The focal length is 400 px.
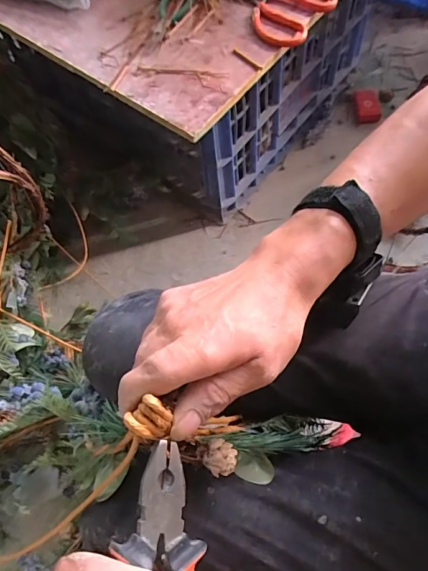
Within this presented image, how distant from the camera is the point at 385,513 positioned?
298 mm

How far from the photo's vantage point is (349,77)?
1.155 metres

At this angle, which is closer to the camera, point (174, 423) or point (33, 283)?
point (174, 423)

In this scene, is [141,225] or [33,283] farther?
[141,225]

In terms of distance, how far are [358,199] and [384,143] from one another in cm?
5.9

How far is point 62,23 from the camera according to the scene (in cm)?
62.6

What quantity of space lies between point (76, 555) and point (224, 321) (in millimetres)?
147

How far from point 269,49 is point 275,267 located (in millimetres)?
431

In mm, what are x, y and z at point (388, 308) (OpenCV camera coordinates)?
(157, 22, 359)

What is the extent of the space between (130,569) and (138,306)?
209mm

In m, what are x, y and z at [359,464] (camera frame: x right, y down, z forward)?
(0.127, 0.156, 0.330)

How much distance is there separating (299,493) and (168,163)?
0.844 m

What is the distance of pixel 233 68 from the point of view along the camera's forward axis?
0.577m

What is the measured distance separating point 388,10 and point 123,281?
1.079m

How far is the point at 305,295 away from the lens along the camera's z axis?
0.273 meters

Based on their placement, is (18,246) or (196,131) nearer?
(196,131)

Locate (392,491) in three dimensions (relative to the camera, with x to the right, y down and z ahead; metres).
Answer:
(0.149, 0.172, 0.313)

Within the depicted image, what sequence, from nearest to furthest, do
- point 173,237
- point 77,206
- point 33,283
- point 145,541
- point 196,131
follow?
point 145,541, point 196,131, point 33,283, point 77,206, point 173,237

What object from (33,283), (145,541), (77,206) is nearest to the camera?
(145,541)

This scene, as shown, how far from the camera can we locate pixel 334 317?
0.324 metres

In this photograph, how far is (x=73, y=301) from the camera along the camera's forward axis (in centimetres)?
94.6

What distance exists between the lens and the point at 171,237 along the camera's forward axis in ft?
3.272

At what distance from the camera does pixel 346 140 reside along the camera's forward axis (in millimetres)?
1080
